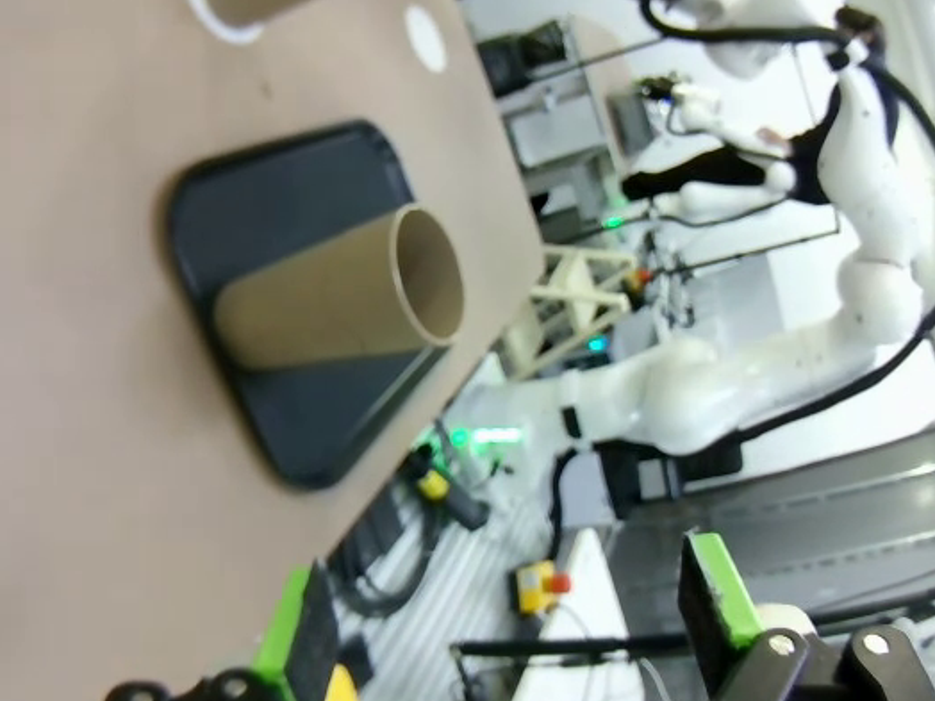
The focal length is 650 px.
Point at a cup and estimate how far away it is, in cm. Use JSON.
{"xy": [372, 291], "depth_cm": 35.5}
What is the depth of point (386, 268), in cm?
35.0
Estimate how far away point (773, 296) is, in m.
2.354
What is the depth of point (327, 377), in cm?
52.9
